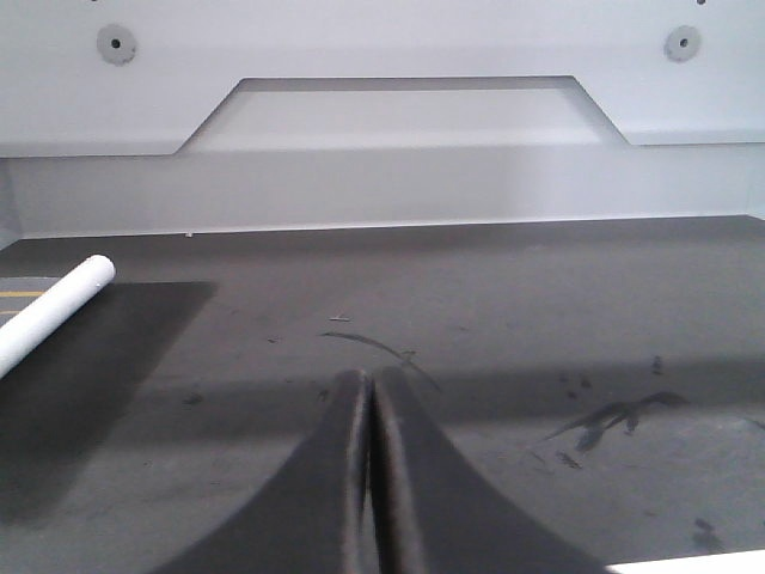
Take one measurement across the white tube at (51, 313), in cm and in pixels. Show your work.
Physical size ≈ 3.4 cm
Edge pixels: (37, 298), (60, 324)
Apparent size = √((60 − 37)² + (324 − 298)²) = 35 px
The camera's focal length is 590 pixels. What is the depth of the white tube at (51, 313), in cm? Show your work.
Depth = focal length × physical size ÷ apparent size = 590 × 3.4 ÷ 35 = 57.3 cm
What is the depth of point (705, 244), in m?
0.889
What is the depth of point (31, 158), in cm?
91.4
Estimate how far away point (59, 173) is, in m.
0.928
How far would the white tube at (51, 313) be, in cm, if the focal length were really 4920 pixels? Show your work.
Depth = focal length × physical size ÷ apparent size = 4920 × 3.4 ÷ 35 = 477.9 cm
